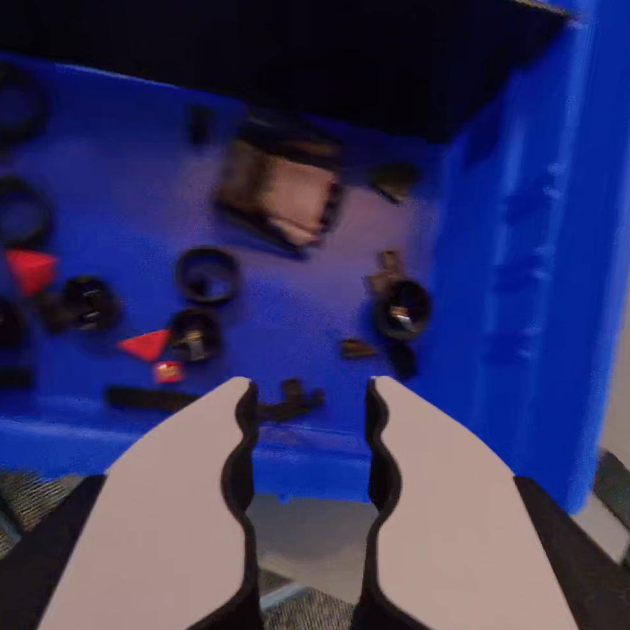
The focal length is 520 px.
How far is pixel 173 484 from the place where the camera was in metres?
0.087

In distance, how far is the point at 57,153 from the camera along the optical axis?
218 mm

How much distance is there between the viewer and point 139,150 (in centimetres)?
22.3

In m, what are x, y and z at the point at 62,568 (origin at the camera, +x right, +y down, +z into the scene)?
(-0.037, 0.037, 0.070)

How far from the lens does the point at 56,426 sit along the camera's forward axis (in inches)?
6.17

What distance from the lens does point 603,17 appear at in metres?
0.161

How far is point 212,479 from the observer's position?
8.8 cm

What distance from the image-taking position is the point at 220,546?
0.074m

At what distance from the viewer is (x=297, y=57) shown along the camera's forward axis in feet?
0.666

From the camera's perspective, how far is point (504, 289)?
0.575 feet
